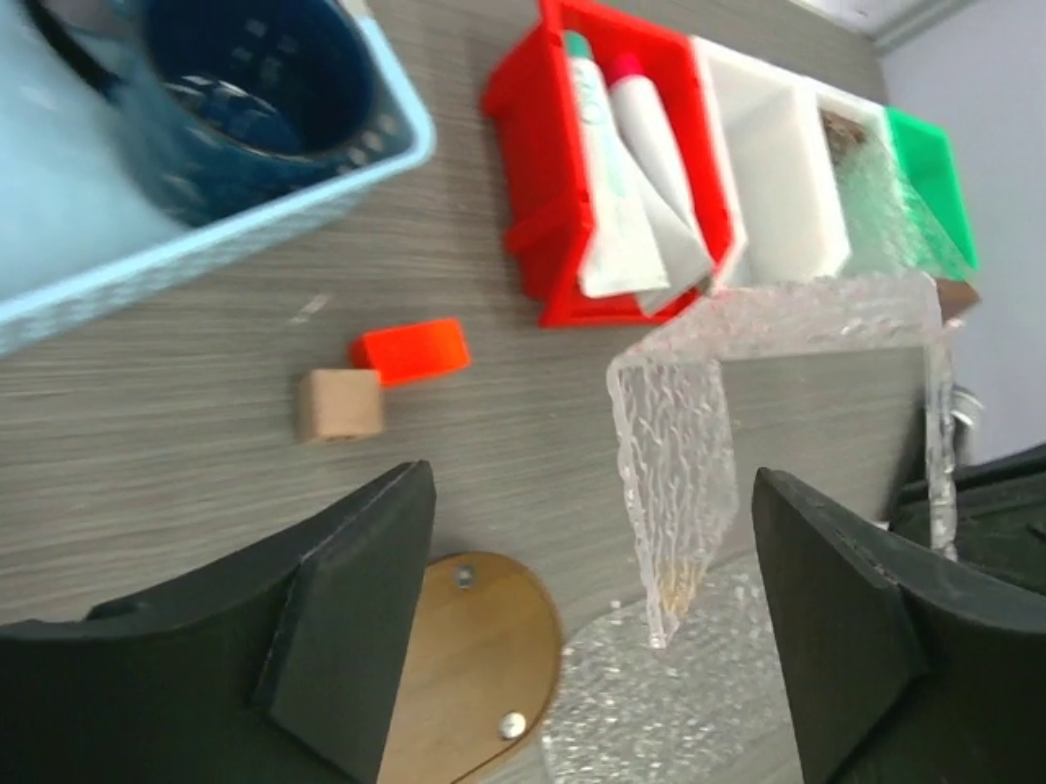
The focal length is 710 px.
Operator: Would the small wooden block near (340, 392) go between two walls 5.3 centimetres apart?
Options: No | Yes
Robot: Yes
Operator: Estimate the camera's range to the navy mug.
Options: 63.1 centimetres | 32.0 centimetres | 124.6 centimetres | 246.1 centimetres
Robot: 32.0 centimetres
